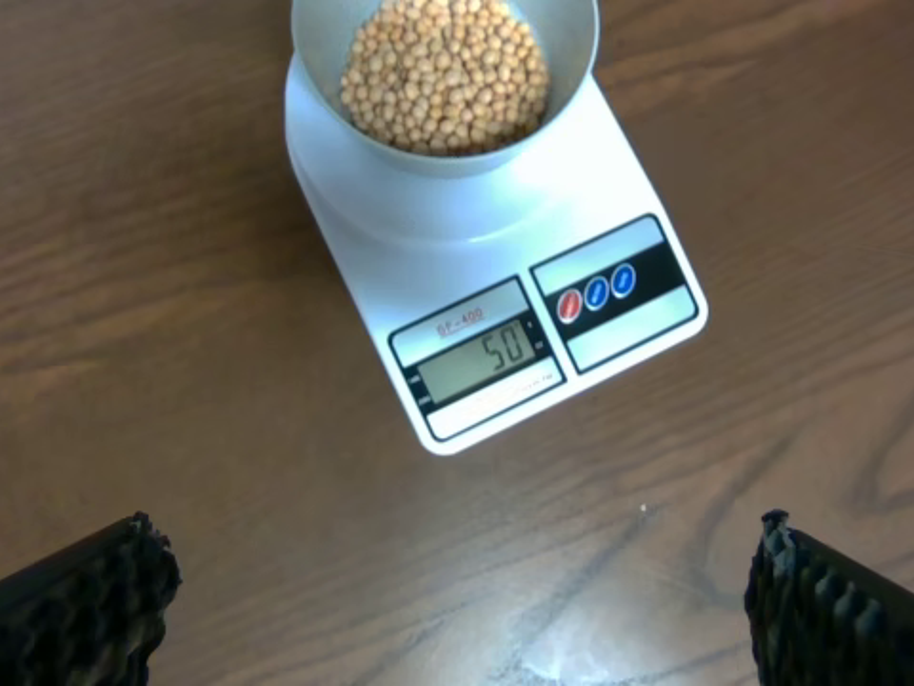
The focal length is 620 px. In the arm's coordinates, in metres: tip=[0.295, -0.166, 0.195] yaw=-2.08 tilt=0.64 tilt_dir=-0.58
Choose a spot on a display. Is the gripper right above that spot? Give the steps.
Display: pixel (496, 353)
Going straight down, the gripper lands at: (440, 491)
Offset right in the image ≈ 0.024 m
Offset up in the image ≈ 0.063 m
Image right, in the arm's axes = (cos(yaw), sin(yaw)) = (cos(-2.08), sin(-2.08)) = (-0.487, -0.873)
Image up, in the arm's axes = (-sin(yaw), cos(yaw)) = (0.873, -0.487)
Move = offset right × image right + offset up × image up = 0.024 × (-0.487, -0.873) + 0.063 × (0.873, -0.487) = (0.043, -0.052) m
New position = tip + move = (0.295, -0.166) + (0.043, -0.052) = (0.338, -0.218) m
Length of the move = √(0.043² + (-0.052)²) = 0.067 m
Lined up (within 0.02 m)? 0.067 ≥ 0.02, so no
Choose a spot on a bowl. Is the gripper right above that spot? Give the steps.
Bowl: pixel (318, 40)
Going straight down, the gripper lands at: (440, 491)
Offset right in the image ≈ -0.053 m
Offset up in the image ≈ 0.180 m
Image right, in the arm's axes = (cos(yaw), sin(yaw)) = (cos(-2.08), sin(-2.08)) = (-0.487, -0.873)
Image up, in the arm's axes = (-sin(yaw), cos(yaw)) = (0.873, -0.487)
Move = offset right × image right + offset up × image up = -0.053 × (-0.487, -0.873) + 0.180 × (0.873, -0.487) = (0.183, -0.041) m
New position = tip + move = (0.295, -0.166) + (0.183, -0.041) = (0.478, -0.207) m
Length of the move = √(0.183² + (-0.041)²) = 0.188 m
Lined up (within 0.02 m)? 0.188 ≥ 0.02, so no
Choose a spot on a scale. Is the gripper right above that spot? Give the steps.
Scale: pixel (518, 273)
Going straight down, the gripper lands at: (440, 491)
Offset right in the image ≈ 0.034 m
Offset up in the image ≈ 0.101 m
Image right, in the arm's axes = (cos(yaw), sin(yaw)) = (cos(-2.08), sin(-2.08)) = (-0.487, -0.873)
Image up, in the arm's axes = (-sin(yaw), cos(yaw)) = (0.873, -0.487)
Move = offset right × image right + offset up × image up = 0.034 × (-0.487, -0.873) + 0.101 × (0.873, -0.487) = (0.072, -0.079) m
New position = tip + move = (0.295, -0.166) + (0.072, -0.079) = (0.367, -0.245) m
Length of the move = √(0.072² + (-0.079)²) = 0.107 m
Lined up (within 0.02 m)? 0.107 ≥ 0.02, so no
